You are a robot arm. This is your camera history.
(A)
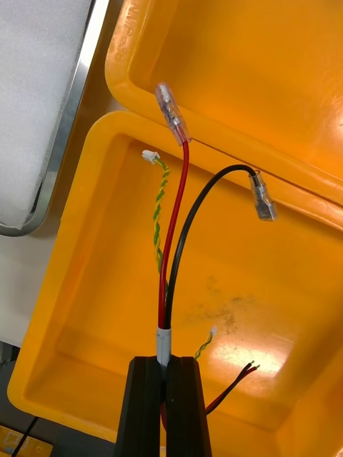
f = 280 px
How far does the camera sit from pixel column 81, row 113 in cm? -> 24.9 cm or so.
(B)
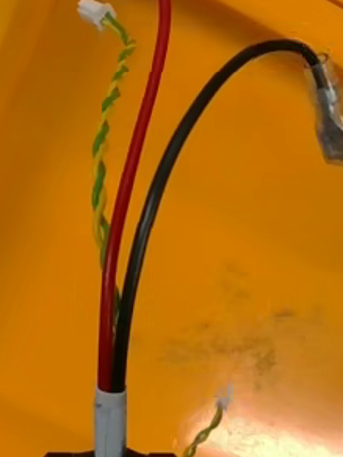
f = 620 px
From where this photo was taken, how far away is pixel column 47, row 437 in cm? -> Its depth is about 33.8 cm.
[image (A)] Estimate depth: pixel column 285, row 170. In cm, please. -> 19.4 cm or so.
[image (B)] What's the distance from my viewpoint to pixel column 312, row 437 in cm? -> Looks like 34.2 cm.
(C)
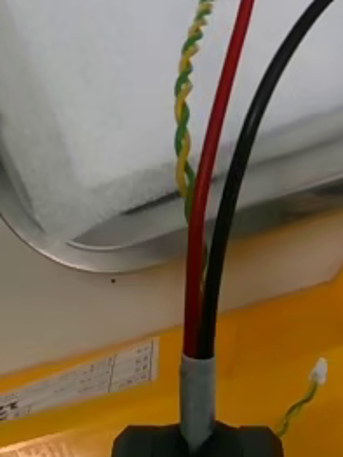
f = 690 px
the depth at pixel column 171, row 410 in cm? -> Looks like 21.1 cm.
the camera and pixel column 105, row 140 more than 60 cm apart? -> no
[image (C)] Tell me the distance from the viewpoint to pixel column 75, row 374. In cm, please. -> Depth: 26.1 cm.
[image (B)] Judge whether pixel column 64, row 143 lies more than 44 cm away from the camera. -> no
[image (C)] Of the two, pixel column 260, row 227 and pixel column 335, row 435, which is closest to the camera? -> Going with pixel column 260, row 227.
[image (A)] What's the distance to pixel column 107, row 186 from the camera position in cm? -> It's roughly 25.8 cm from the lens.
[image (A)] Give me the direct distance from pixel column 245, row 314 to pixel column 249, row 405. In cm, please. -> Best guess: 13.7 cm.
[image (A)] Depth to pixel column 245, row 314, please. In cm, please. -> Maybe 30.6 cm.
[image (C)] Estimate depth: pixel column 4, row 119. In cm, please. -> 22.9 cm or so.
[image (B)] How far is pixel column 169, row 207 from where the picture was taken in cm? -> That's 28.3 cm.
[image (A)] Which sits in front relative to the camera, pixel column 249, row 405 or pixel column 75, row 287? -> Pixel column 75, row 287 is closest.
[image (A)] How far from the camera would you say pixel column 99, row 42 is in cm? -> That's 21.1 cm.
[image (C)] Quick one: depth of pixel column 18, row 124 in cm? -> Maybe 23.2 cm.
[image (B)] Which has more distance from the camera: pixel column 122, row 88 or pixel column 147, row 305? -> Pixel column 147, row 305 is further away.
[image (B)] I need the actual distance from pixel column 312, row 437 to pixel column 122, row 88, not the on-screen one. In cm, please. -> I get 21.0 cm.
